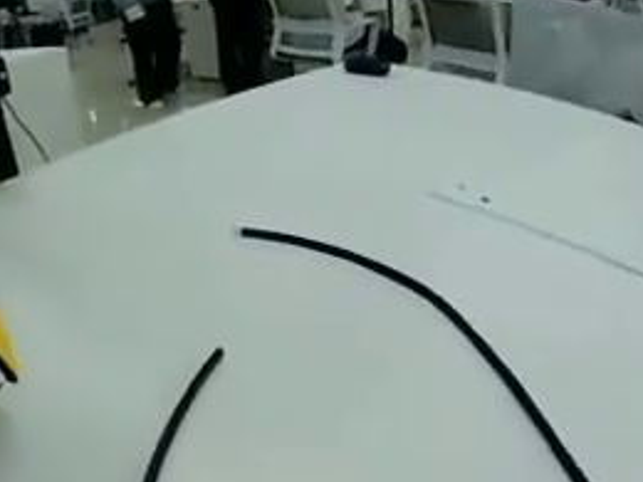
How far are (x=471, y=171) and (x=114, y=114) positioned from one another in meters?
3.52

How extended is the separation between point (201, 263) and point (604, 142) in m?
0.69

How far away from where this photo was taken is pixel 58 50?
181.9 cm

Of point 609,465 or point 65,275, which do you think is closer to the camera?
point 609,465

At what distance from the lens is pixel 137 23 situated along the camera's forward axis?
366.4cm

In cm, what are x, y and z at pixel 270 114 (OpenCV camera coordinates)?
(-7.4, -19.8, 80.1)

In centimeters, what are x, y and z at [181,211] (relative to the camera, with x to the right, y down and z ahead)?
(-13.8, -3.1, 50.5)

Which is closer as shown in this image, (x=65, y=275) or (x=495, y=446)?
(x=495, y=446)

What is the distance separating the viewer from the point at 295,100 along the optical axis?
88.0 centimetres

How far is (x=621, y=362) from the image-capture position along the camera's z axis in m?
0.32

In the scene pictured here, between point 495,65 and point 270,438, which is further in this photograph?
point 495,65

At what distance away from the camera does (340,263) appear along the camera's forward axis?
0.42m

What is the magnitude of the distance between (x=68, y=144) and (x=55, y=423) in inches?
78.01

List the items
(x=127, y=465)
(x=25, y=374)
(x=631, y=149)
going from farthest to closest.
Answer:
(x=631, y=149) > (x=25, y=374) > (x=127, y=465)

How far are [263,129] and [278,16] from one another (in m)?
2.52

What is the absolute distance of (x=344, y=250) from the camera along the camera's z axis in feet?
1.42

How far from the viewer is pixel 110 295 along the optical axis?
37.7cm

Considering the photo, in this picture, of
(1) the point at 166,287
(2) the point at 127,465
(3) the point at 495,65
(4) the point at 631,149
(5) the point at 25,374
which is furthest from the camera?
(3) the point at 495,65

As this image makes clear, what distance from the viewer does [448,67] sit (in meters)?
2.40

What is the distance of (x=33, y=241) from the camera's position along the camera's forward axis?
1.491 ft

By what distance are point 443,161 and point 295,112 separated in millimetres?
278

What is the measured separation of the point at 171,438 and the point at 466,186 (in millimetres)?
425

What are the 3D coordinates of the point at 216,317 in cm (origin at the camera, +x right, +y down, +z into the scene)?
(-7.3, 5.4, 35.7)
